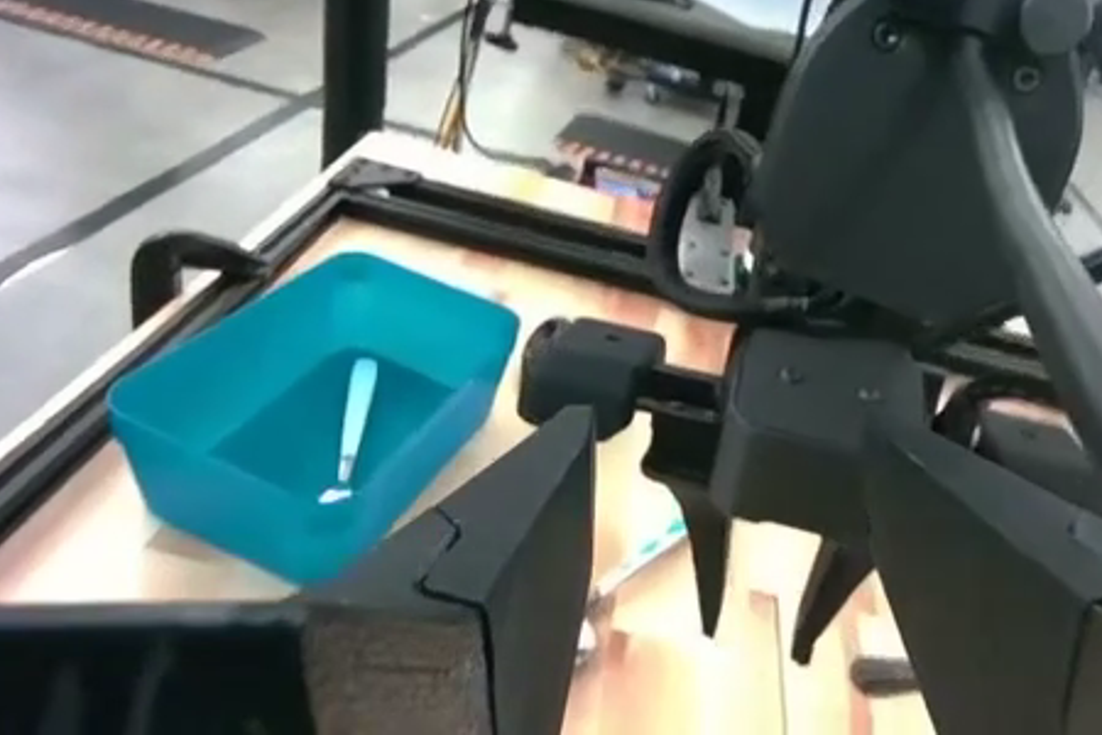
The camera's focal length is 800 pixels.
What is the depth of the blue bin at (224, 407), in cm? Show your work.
Real size ≈ 21.6 cm
Opposite edges: (159, 515), (513, 311)
Size in the image = √((513 − 159)² + (515 − 311)²) = 409 px
Distance = focal length × real size / size in the image = 800 × 21.6 / 409 = 42.2 cm
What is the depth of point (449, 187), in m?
0.741
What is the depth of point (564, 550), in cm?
8.3
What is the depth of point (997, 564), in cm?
7.1
